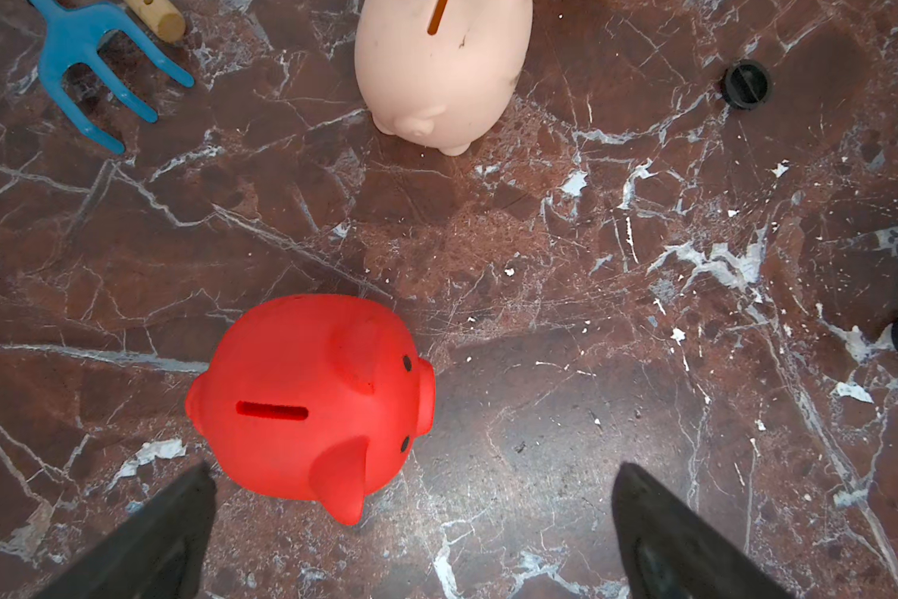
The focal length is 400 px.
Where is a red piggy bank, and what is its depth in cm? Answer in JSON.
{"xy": [312, 399], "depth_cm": 17.5}
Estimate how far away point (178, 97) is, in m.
0.29
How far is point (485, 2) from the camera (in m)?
0.20
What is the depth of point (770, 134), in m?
0.30
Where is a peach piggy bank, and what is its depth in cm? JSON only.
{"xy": [446, 10], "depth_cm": 19.5}
